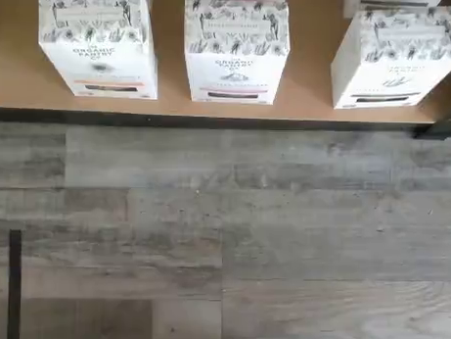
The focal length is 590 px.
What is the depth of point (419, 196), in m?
0.936
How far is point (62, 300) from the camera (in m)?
0.907
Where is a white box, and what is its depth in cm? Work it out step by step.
Pixel: (237, 39)
Edges: (185, 52), (288, 52)
Apparent size = 288 - 185 = 103 px
Actual size ~ 11.9 cm
Distance from the camera = focal length * actual size / apparent size = 590 * 11.9 / 103 = 68.2 cm
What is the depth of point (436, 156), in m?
0.943
